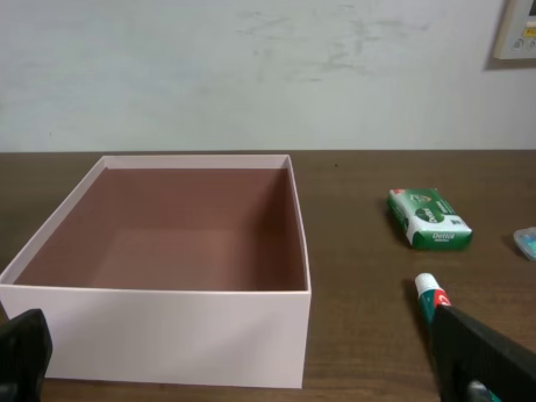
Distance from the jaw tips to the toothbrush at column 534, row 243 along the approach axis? 0.246 m
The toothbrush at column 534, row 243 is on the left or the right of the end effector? Right
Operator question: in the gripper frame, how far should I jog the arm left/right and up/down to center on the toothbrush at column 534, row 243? 0.300 m right, 0.129 m down
